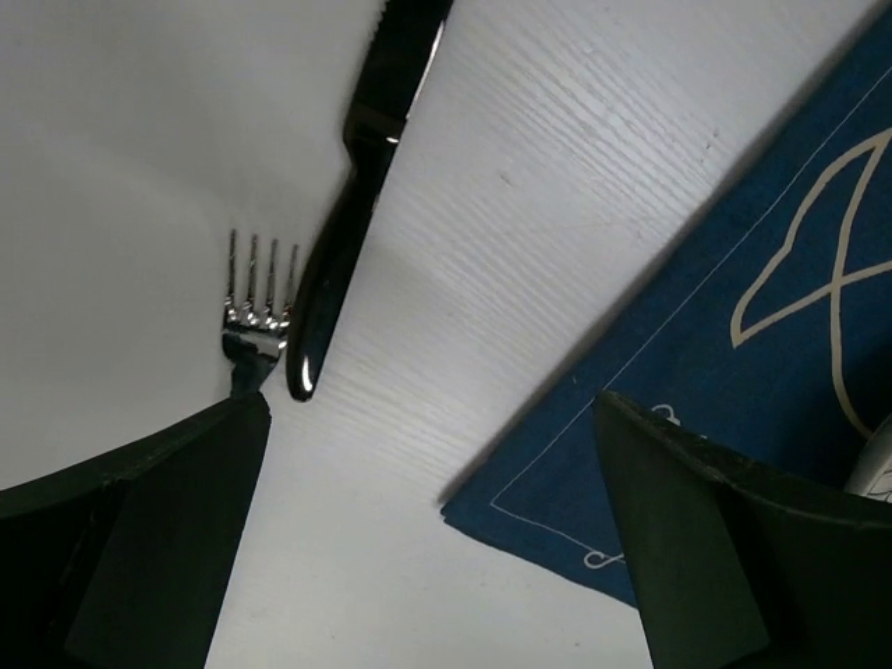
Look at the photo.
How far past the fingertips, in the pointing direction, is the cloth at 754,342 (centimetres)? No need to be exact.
7 centimetres along the approach axis.

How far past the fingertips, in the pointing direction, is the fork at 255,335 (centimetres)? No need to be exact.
5 centimetres along the approach axis.

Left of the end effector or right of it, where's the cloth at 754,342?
It's right for the cloth at 754,342.

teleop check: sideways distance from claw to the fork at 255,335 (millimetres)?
Close to 68 millimetres to the left.

